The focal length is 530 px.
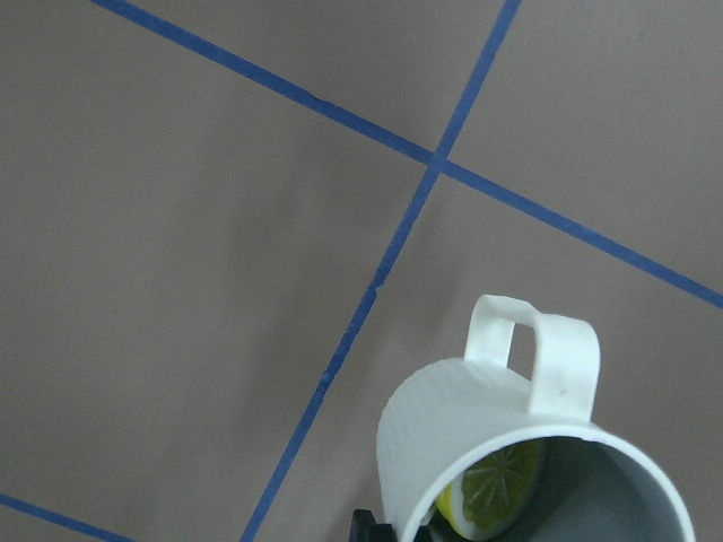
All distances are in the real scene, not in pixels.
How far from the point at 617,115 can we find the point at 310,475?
0.362m

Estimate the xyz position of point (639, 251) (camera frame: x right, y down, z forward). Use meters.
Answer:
(0.210, -0.017, 0.397)

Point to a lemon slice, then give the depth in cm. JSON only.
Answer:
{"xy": [496, 498], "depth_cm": 21.4}

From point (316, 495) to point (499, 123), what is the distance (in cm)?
32.6

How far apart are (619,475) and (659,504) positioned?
0.017m

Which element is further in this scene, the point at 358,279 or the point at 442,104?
the point at 358,279

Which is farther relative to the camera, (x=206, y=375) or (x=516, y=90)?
(x=206, y=375)

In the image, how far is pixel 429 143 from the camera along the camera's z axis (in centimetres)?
37.1

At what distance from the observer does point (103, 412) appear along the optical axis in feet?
1.347

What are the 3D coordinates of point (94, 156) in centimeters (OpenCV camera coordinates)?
(-18.6, -8.2, 36.4)

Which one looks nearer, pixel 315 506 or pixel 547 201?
pixel 547 201

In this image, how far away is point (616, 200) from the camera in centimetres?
38.6

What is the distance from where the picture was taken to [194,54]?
13.82 inches

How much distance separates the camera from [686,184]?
1.265 ft

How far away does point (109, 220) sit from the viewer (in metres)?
0.375

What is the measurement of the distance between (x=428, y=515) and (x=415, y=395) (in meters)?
0.044

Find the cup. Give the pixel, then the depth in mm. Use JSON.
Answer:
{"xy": [487, 440], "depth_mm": 147}

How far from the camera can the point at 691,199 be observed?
0.388m

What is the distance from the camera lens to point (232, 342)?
0.401 metres
